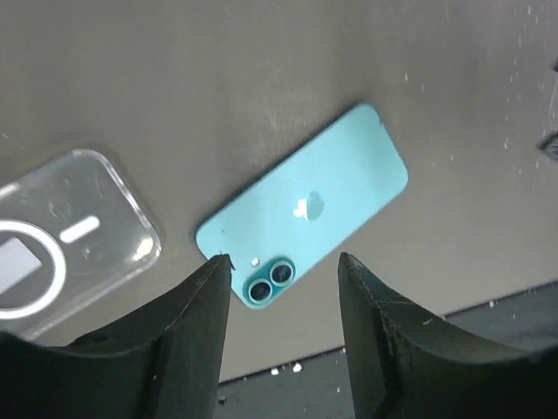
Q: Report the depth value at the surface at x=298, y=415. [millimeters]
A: Somewhere near 296 mm.
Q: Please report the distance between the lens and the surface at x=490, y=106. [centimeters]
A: About 30.8 cm.
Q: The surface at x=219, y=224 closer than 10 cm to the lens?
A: No.
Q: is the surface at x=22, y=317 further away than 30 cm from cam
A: No.
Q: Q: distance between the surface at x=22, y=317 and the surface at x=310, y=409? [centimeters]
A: approx 20.5 cm
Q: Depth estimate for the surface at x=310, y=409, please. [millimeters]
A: 299 mm, roughly.
